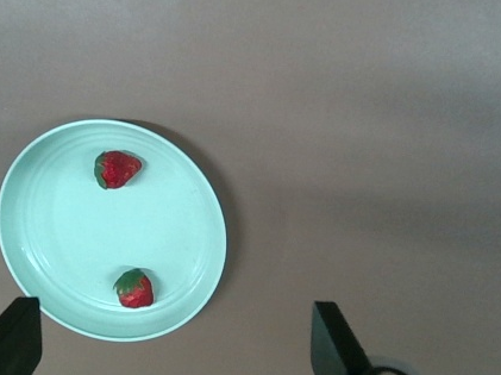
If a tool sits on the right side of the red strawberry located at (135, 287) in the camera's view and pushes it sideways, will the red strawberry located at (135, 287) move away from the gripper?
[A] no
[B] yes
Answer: [B]
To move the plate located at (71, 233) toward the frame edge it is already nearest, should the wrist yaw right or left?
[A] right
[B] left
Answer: [A]
